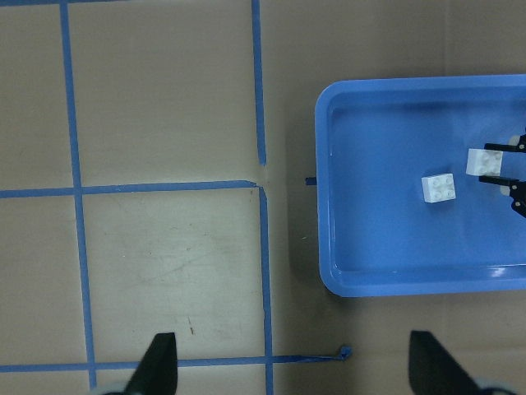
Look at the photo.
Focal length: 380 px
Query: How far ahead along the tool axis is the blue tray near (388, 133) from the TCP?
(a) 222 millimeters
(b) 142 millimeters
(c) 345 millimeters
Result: c
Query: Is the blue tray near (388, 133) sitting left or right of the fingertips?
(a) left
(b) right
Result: b
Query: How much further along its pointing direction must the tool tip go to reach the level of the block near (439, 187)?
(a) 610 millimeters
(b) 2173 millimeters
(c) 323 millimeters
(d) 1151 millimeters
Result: c
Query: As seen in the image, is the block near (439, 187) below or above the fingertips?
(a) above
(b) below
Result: a
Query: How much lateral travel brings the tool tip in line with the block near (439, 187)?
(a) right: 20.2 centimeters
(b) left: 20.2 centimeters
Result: a
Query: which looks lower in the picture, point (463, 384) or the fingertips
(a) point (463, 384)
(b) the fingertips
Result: a
